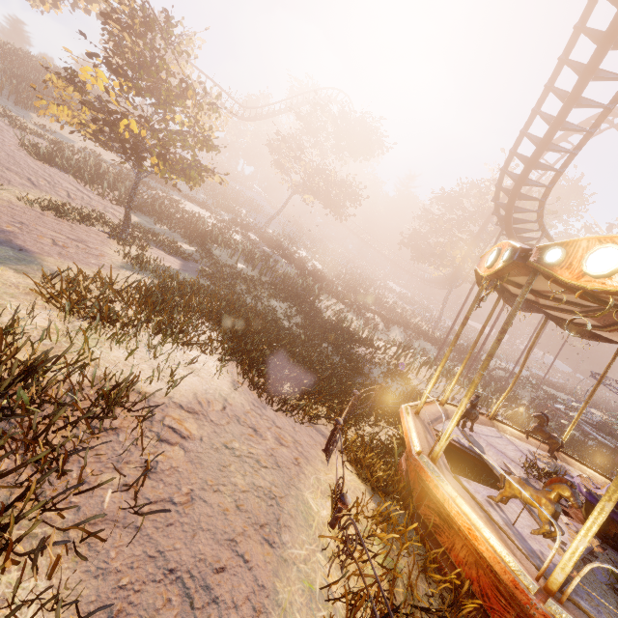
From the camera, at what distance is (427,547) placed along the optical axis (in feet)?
15.1

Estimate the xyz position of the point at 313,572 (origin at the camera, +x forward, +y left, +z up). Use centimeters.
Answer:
(331, -5, -282)

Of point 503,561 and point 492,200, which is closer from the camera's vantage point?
point 503,561

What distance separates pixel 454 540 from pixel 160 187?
28.4 m

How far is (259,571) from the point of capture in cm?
286

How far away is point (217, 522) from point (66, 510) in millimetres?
1273

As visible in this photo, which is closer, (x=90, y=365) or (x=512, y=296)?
(x=90, y=365)

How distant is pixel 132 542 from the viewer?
8.18ft

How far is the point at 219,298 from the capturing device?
9398mm

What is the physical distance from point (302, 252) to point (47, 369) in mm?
35848

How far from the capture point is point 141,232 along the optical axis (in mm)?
13945

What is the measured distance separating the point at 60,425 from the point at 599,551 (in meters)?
7.41

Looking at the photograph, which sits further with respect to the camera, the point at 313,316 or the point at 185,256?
the point at 313,316

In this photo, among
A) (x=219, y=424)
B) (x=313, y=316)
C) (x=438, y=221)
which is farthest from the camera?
(x=438, y=221)

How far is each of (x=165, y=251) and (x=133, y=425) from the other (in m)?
11.2

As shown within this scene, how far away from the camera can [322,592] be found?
10.5 ft

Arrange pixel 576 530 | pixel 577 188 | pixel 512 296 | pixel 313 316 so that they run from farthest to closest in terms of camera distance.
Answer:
pixel 577 188
pixel 313 316
pixel 512 296
pixel 576 530

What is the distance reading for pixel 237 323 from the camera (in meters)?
8.27

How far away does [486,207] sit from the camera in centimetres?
3547

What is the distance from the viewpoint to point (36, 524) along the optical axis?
2012 mm

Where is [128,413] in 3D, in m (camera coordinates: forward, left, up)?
(3.70, 2.16, -1.25)

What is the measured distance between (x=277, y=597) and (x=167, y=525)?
1191 millimetres

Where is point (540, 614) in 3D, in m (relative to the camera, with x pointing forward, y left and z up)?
(3.04, -2.27, -3.00)
